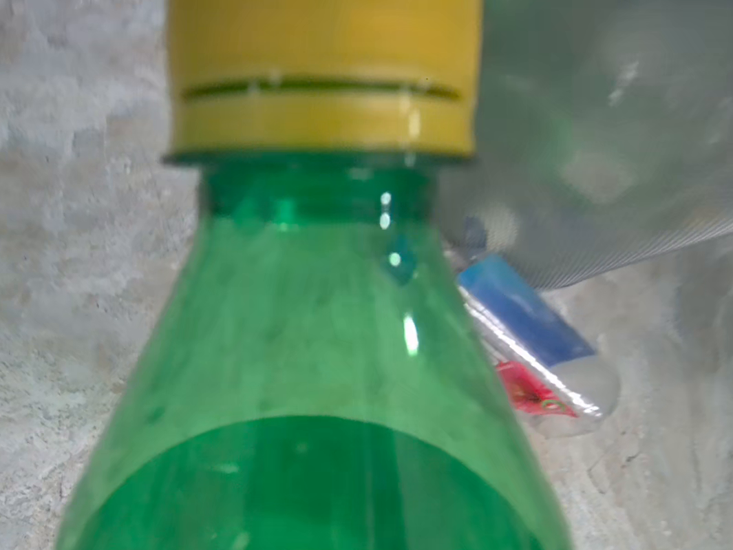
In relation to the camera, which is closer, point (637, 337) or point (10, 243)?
point (10, 243)

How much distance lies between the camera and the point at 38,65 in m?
0.27

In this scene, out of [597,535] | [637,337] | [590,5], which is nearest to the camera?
[590,5]

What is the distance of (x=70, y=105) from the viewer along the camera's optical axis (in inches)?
10.59

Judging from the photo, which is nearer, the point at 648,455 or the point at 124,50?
the point at 124,50

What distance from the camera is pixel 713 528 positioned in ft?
1.22

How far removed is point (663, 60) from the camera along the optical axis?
0.19m

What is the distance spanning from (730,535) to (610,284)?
195 millimetres

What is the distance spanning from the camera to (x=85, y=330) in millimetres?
236

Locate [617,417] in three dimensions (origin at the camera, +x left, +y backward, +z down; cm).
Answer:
(-18.3, -36.7, 10.1)

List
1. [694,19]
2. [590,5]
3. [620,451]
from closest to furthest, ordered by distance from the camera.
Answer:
[694,19] → [590,5] → [620,451]

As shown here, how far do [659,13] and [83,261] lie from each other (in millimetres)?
278

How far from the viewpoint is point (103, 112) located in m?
0.28

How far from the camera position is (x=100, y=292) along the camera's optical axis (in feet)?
0.80

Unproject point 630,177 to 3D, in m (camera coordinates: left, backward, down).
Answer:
(-0.116, -0.234, -0.039)

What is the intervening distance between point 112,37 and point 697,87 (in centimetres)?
30.8

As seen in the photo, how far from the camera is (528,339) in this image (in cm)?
28.9

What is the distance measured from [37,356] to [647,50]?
301 mm

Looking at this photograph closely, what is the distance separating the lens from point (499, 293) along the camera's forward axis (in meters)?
0.29

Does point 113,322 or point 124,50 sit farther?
point 124,50

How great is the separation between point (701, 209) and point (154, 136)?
0.29 m

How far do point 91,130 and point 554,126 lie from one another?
25.6cm

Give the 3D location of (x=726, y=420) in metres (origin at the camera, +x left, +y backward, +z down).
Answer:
(-0.284, -0.410, 0.112)
